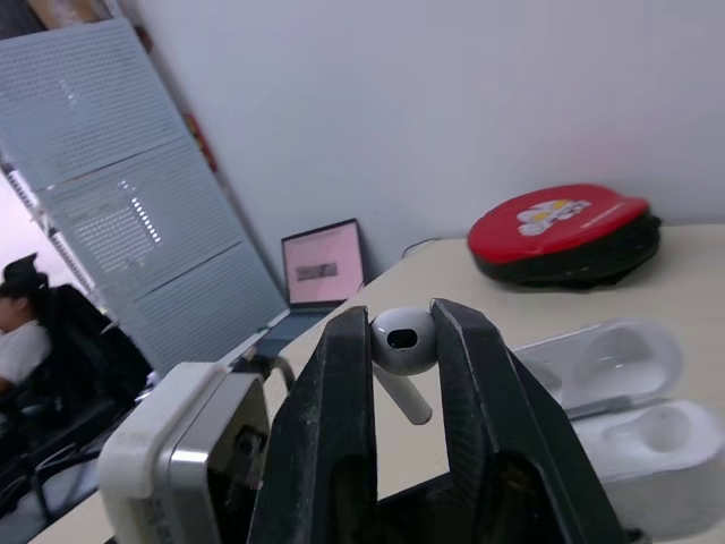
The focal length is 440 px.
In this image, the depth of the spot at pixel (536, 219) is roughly 22.6 in.
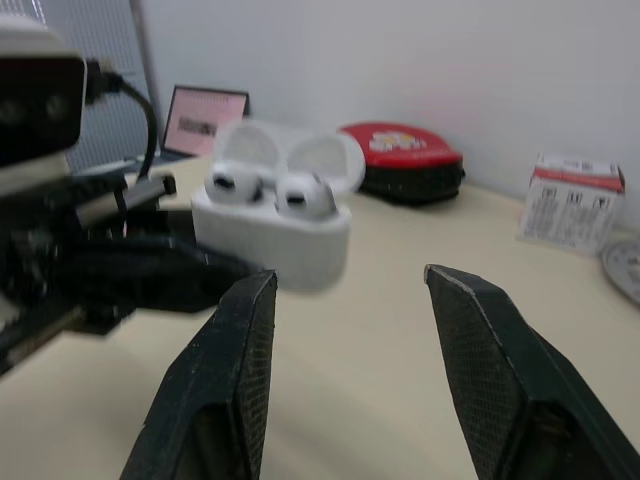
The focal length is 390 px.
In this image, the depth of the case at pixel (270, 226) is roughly 4.7 in.
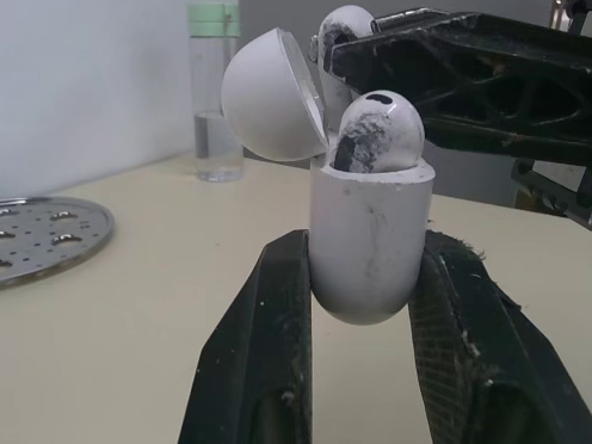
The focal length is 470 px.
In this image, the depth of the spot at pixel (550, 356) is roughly 2.4 in.
